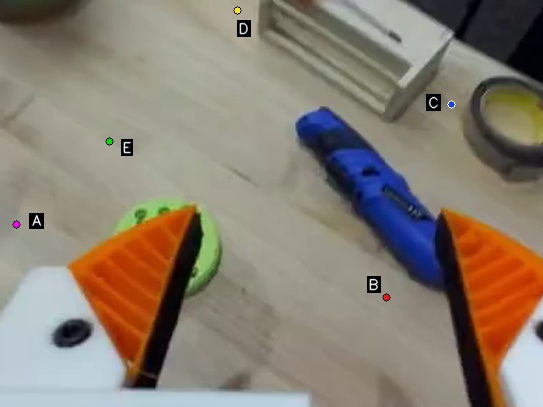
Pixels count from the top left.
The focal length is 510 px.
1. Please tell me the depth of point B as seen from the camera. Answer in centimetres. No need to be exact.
roughly 45 cm
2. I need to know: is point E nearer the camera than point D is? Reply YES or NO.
YES
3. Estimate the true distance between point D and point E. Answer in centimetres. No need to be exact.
roughly 23 cm
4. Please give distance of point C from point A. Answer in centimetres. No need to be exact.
roughly 45 cm
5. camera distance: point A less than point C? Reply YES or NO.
YES
